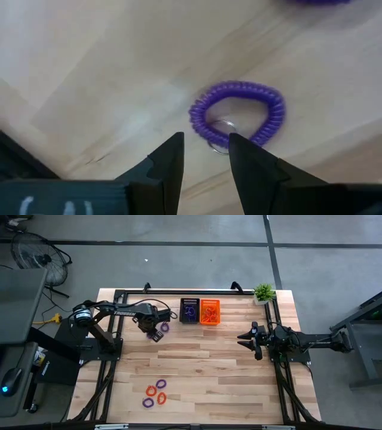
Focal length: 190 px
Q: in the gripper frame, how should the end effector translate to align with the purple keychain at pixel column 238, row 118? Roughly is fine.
Needs 19 millimetres to the right and 8 millimetres up to point at the purple keychain at pixel column 238, row 118.
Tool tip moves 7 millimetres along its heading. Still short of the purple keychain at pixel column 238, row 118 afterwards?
Yes.
